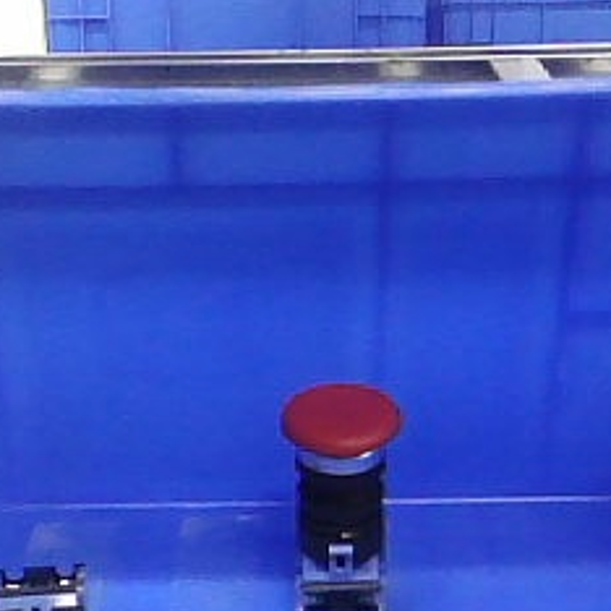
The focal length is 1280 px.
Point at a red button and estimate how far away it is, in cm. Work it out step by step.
Pixel: (335, 419)
Edges: (283, 421), (400, 421)
Size in the image = 400 − 283 = 117 px
Physical size ≈ 3.5 cm
Distance = focal length × physical size ÷ size in the image = 1280 × 3.5 ÷ 117 = 38.3 cm
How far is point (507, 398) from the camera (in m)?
0.445
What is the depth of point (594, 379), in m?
0.441
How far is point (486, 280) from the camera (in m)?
0.425
